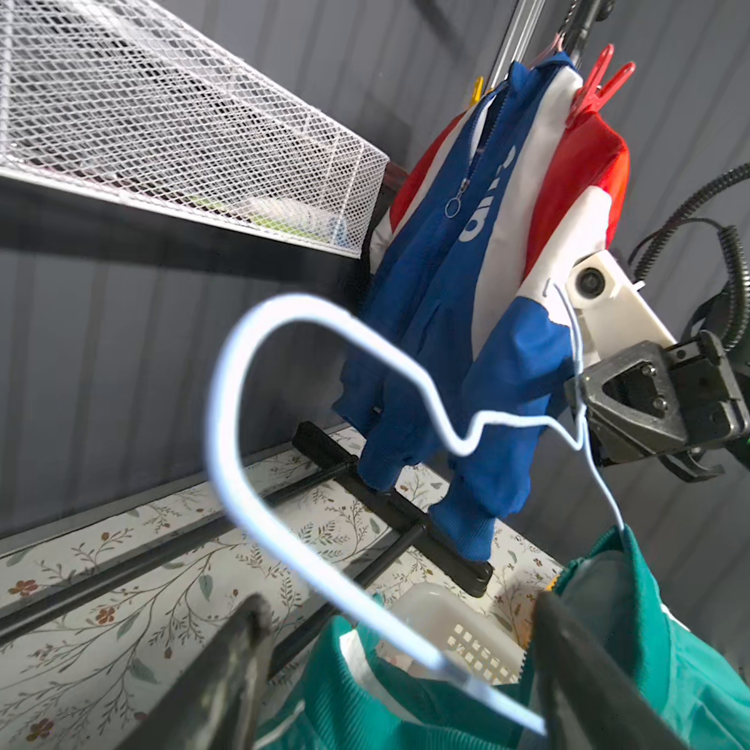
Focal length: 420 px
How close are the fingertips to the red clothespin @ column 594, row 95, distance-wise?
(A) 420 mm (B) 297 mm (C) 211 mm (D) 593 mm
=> (A) 420 mm
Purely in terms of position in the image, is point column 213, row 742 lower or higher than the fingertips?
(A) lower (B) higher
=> (A) lower
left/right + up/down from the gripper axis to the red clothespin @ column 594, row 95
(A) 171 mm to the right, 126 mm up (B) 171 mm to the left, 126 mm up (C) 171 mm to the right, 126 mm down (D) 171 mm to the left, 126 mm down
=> (A) 171 mm to the right, 126 mm up
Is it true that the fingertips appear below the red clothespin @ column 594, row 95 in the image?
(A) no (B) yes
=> (B) yes
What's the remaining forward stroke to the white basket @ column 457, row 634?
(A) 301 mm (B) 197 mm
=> (B) 197 mm
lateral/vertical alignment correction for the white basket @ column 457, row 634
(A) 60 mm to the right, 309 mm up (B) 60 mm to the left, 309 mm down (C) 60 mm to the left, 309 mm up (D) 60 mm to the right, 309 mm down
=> (D) 60 mm to the right, 309 mm down
